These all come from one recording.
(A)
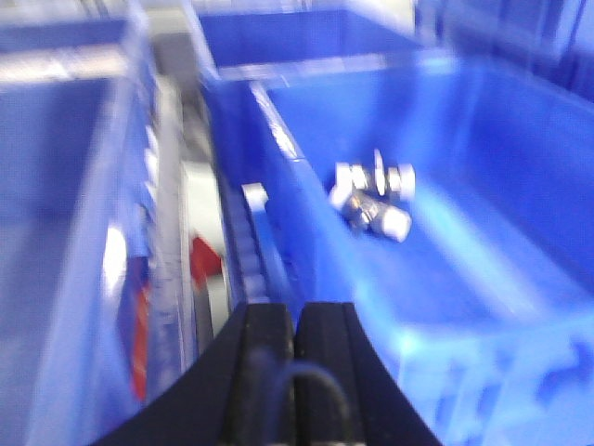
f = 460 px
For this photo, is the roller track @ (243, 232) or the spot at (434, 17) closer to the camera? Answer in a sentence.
The roller track @ (243, 232) is in front.
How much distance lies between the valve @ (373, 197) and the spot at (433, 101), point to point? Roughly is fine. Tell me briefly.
Somewhere around 148 millimetres.
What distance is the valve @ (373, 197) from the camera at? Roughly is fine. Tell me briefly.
About 589 millimetres from the camera.
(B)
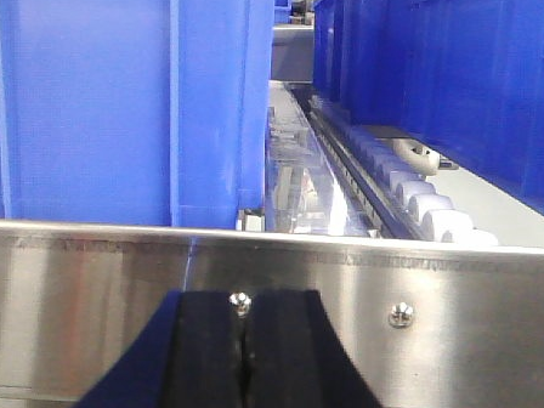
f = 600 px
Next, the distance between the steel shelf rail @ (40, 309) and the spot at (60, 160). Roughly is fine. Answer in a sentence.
That's roughly 60 millimetres.
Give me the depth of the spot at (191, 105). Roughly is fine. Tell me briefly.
Roughly 235 millimetres from the viewpoint.
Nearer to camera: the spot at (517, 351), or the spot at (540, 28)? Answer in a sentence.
The spot at (517, 351) is closer.
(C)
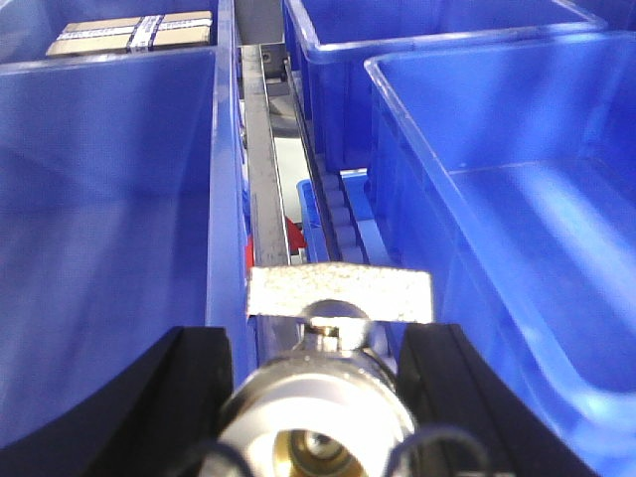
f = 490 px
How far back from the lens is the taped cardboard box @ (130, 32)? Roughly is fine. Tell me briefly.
About 790 millimetres.
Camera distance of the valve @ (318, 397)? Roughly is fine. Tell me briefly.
Somewhere near 91 millimetres.
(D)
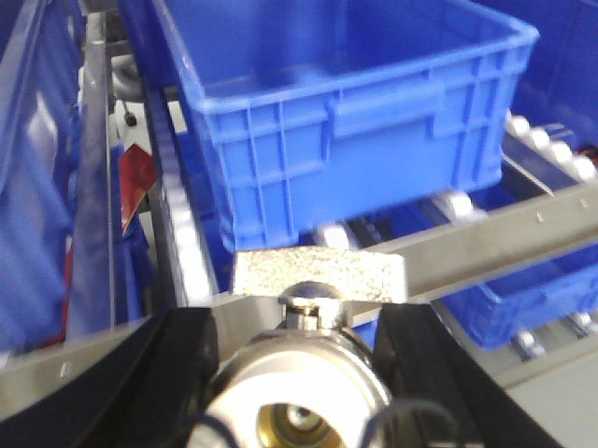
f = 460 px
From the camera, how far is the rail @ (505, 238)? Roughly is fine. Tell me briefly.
515 millimetres, roughly.
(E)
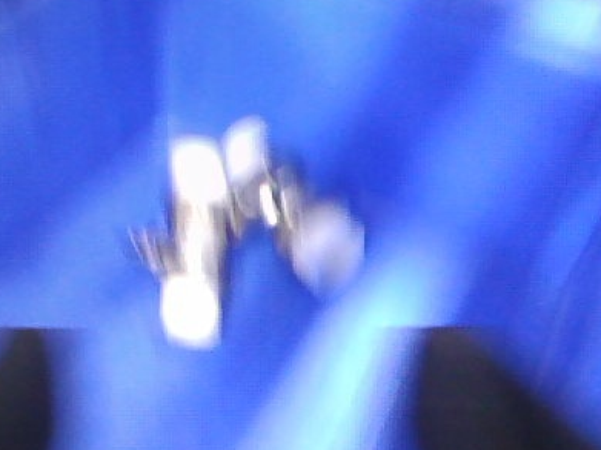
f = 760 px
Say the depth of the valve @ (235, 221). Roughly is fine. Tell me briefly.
454 millimetres, roughly.
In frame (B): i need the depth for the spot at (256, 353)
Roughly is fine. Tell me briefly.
92 millimetres from the camera.
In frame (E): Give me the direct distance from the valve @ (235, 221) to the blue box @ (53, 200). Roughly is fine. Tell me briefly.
Close to 109 millimetres.
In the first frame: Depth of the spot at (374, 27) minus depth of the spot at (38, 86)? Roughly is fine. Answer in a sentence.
The spot at (374, 27) sits 357 millimetres further back.
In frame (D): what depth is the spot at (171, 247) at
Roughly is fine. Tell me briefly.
Looks like 494 millimetres.
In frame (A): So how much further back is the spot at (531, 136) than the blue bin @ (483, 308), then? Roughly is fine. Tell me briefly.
Around 83 millimetres deeper.
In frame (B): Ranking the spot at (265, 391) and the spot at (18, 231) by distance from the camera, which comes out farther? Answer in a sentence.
The spot at (18, 231) is deeper.
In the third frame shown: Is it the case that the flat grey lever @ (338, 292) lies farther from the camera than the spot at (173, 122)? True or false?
False.
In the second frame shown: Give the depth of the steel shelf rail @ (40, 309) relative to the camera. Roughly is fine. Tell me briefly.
Depth: 235 millimetres.
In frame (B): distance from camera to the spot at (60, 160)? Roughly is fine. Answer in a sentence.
It's roughly 244 millimetres from the lens.
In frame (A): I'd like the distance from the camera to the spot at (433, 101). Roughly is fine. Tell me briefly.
599 millimetres or so.
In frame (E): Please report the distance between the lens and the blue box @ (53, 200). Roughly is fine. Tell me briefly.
439 millimetres or so.
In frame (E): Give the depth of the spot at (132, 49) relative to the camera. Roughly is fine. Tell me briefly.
Somewhere near 452 millimetres.
